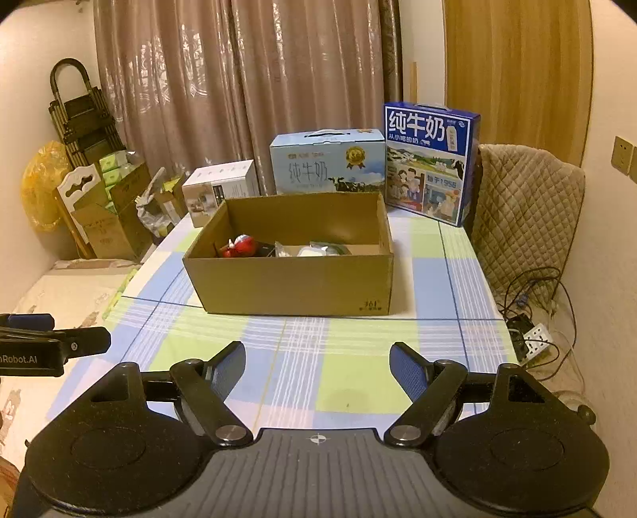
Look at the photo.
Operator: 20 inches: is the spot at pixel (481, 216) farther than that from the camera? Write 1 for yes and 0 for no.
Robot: 1
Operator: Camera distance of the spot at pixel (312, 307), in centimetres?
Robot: I'd say 48.6 centimetres.
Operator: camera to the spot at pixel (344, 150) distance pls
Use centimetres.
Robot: The spot at pixel (344, 150) sits about 64.0 centimetres away.
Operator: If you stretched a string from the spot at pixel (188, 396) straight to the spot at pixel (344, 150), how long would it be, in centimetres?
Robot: Just about 66.0 centimetres.
